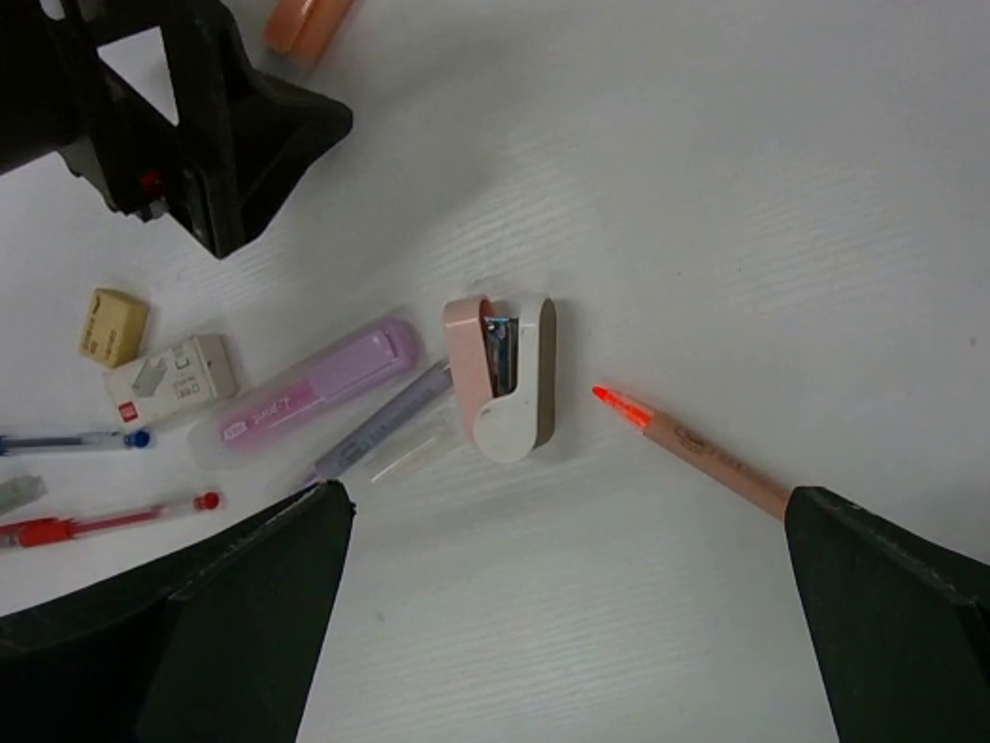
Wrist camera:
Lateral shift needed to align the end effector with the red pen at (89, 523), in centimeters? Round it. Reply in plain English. The TCP must translate sideways to align with the red pen at (89, 523), by 24 cm to the left.
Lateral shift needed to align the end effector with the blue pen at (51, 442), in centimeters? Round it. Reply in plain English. The TCP must translate sideways to align with the blue pen at (51, 442), by 25 cm to the left.
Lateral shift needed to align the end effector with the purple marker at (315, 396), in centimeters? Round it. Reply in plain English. The TCP must translate sideways to align with the purple marker at (315, 396), by 11 cm to the left.
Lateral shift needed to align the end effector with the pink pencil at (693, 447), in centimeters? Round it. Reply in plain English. The TCP must translate sideways to align with the pink pencil at (693, 447), by 5 cm to the right.
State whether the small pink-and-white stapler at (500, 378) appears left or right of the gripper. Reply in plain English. Horizontally, the small pink-and-white stapler at (500, 378) is offset from the gripper to the left.
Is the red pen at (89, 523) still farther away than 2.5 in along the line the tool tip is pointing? yes
